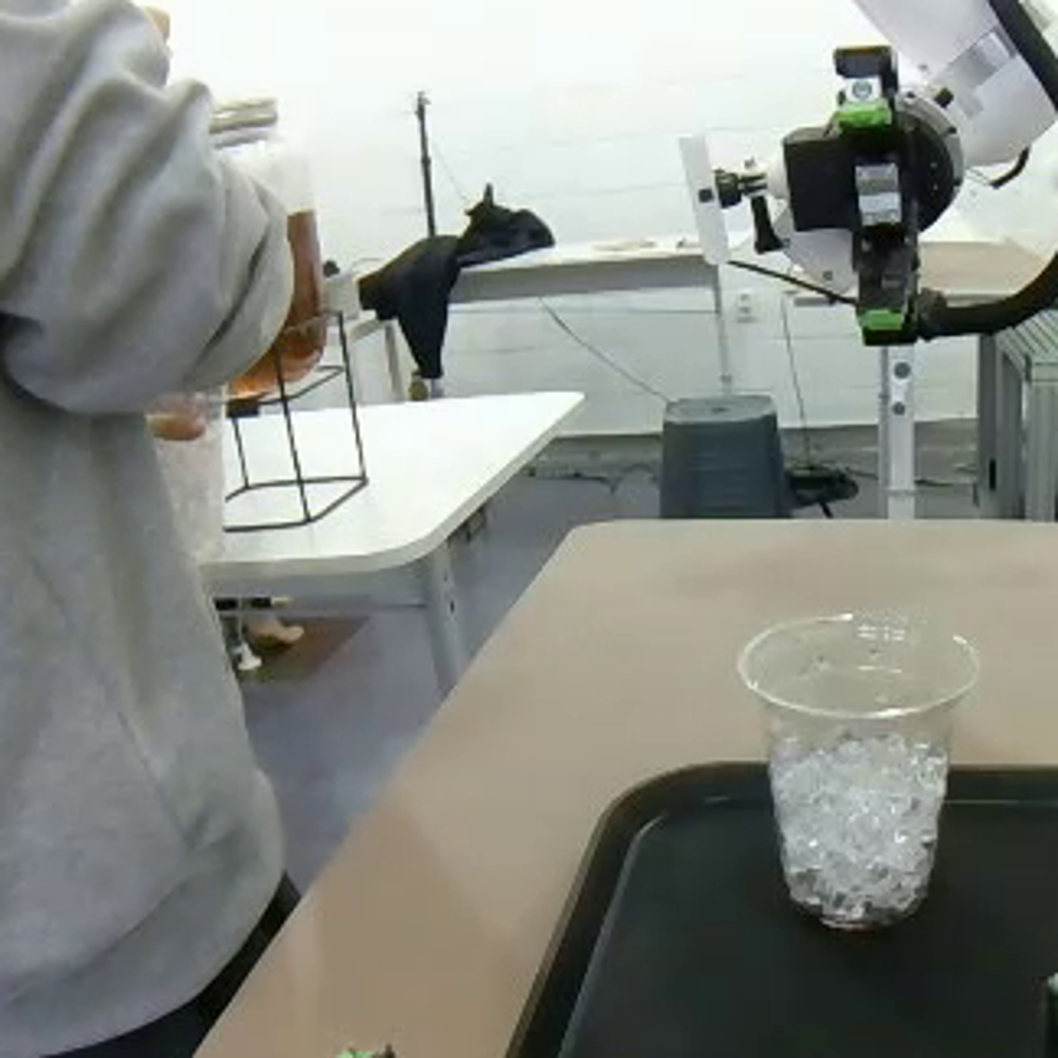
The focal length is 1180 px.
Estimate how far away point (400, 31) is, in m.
3.59
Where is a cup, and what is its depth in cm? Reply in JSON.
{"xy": [876, 716], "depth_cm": 40.9}
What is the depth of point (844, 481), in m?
3.71
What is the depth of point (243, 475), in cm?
114.0
